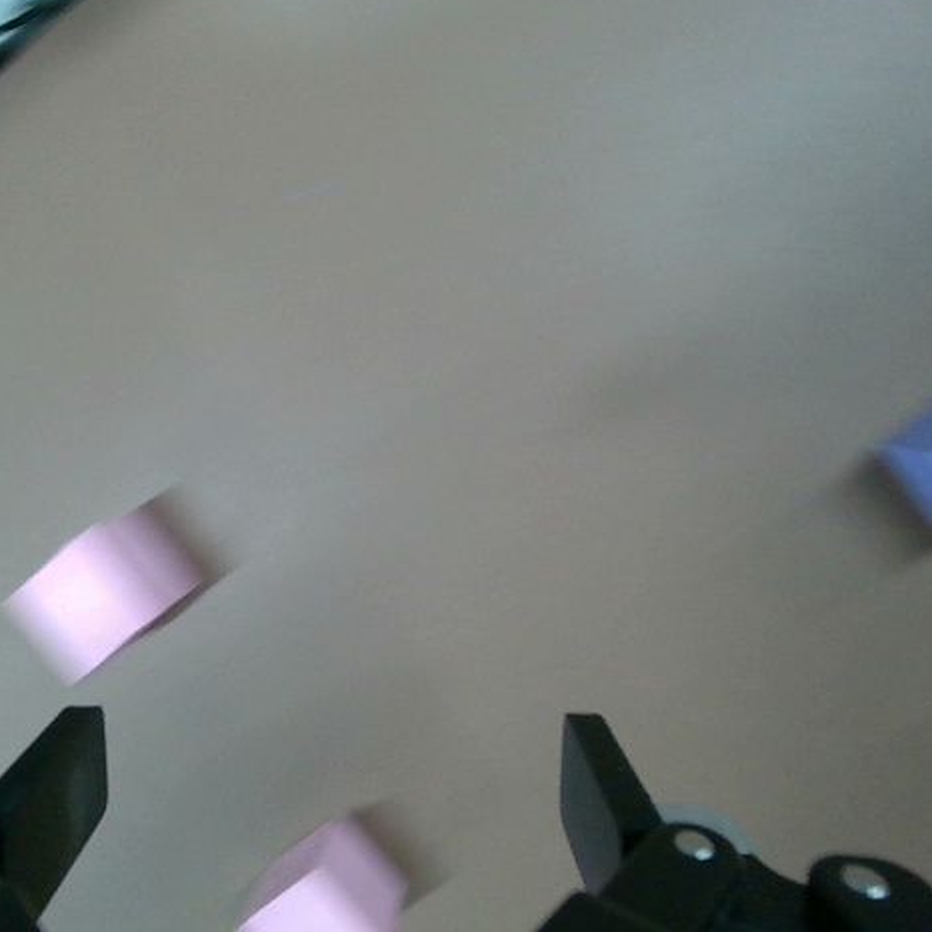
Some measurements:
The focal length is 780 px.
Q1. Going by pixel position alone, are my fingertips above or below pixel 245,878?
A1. above

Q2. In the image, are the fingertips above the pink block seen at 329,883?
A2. yes

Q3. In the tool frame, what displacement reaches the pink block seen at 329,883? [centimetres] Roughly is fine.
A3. left 2 cm, then down 20 cm, then forward 25 cm

